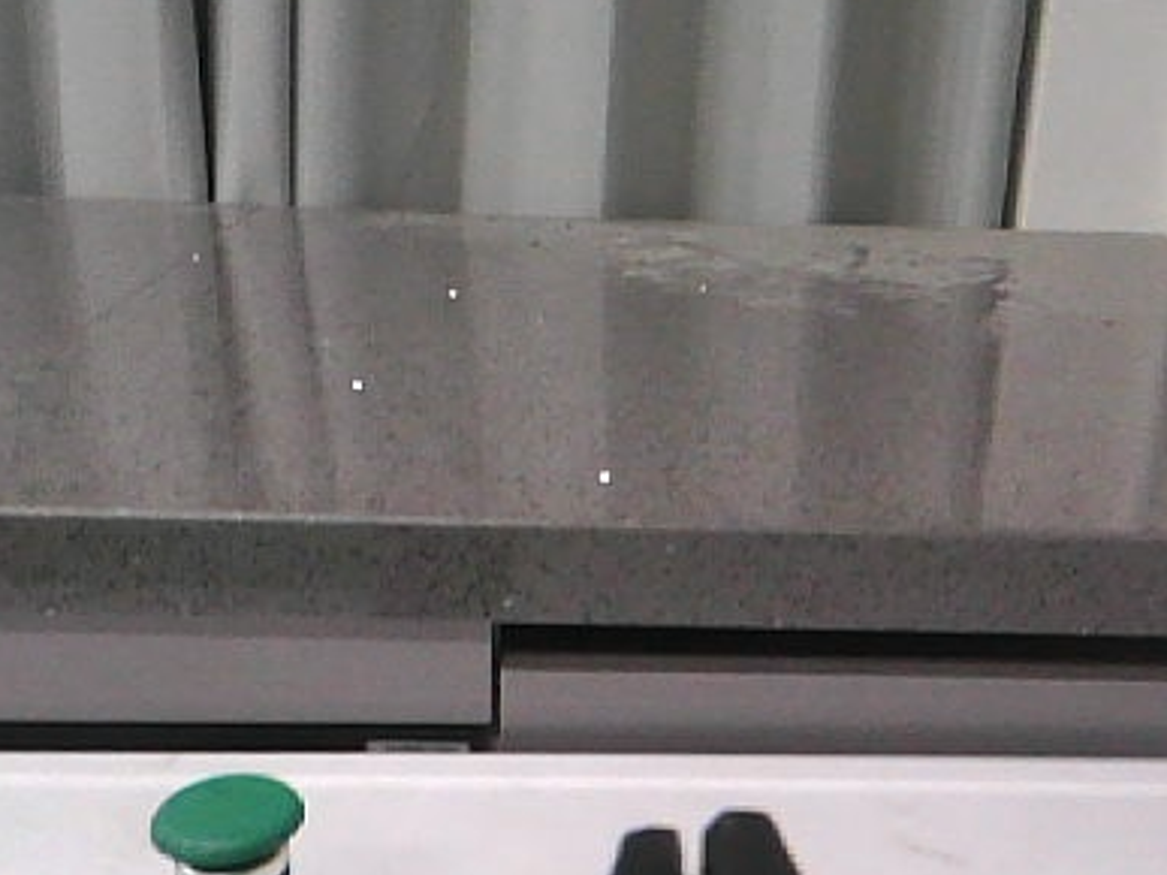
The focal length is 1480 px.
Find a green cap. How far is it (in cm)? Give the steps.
Location: (224, 822)
Edges: (152, 823), (300, 823)
Size in pixels = 300 − 152 = 148 px
Real size ≈ 3.8 cm
Distance = focal length × real size / size in pixels = 1480 × 3.8 / 148 = 38.0 cm
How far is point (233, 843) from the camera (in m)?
0.39
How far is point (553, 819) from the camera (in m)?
0.54
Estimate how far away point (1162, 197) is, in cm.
112.1
